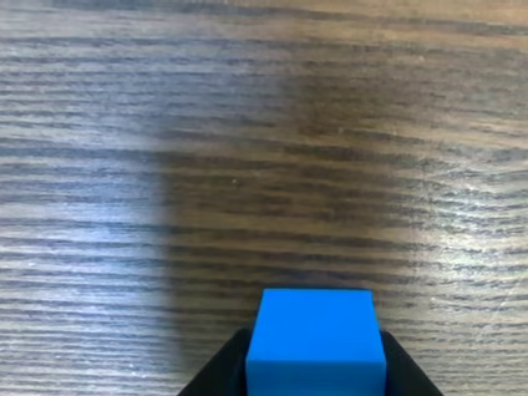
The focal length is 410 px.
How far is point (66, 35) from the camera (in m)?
0.08
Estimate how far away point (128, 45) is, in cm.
8.0
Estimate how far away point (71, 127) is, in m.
0.09
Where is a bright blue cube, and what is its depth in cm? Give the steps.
Location: (315, 361)
Edges: (247, 368), (385, 368)
Size in pixels = 385 - 247 = 138 px
True size ≈ 2.5 cm
Distance from the camera = focal length · true size / size in pixels = 410 · 2.5 / 138 = 7.4 cm
